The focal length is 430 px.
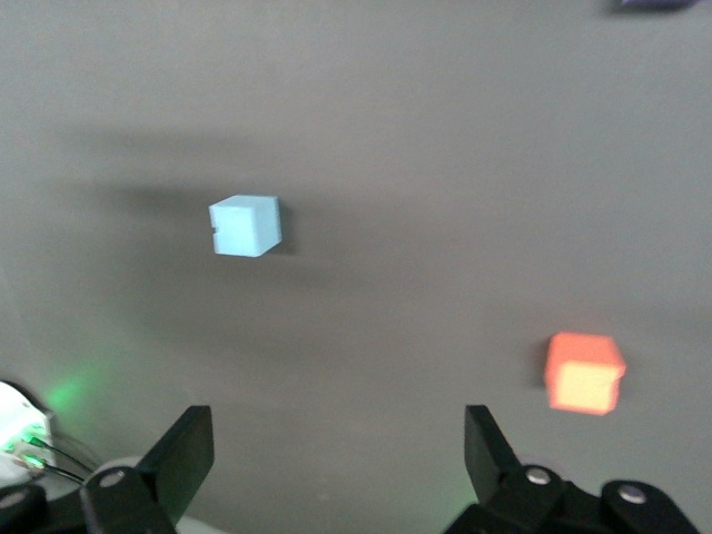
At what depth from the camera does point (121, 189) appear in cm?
60.8

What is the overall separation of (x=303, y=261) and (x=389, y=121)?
0.215 meters

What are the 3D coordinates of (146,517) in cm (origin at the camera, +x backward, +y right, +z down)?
(-8.6, -4.3, 5.0)

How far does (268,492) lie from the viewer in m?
0.789

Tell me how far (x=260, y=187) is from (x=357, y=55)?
0.655 ft

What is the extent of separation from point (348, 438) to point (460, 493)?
193 mm

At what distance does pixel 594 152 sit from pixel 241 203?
39.8 cm

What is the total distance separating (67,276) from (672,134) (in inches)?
33.46

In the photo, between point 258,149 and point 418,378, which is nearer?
point 258,149

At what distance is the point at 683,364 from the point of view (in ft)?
1.647

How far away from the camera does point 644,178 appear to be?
438 millimetres

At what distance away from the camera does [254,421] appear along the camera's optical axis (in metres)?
0.724

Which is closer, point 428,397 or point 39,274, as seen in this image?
point 428,397

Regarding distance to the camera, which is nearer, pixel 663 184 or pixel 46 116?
pixel 663 184

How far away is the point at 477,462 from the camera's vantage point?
13.3 centimetres

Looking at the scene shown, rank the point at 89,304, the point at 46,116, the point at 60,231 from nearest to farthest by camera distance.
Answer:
the point at 46,116
the point at 60,231
the point at 89,304

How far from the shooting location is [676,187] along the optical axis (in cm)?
43.4

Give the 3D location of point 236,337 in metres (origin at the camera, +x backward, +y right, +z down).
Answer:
(-0.661, -0.188, 0.106)

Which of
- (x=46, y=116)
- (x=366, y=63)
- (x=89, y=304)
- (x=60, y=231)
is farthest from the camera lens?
(x=89, y=304)

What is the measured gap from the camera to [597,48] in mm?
405

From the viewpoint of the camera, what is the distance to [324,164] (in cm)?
51.9

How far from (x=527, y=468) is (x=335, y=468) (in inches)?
26.73

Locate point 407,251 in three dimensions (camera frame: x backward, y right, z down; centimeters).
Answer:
(-53.6, 6.1, -2.1)
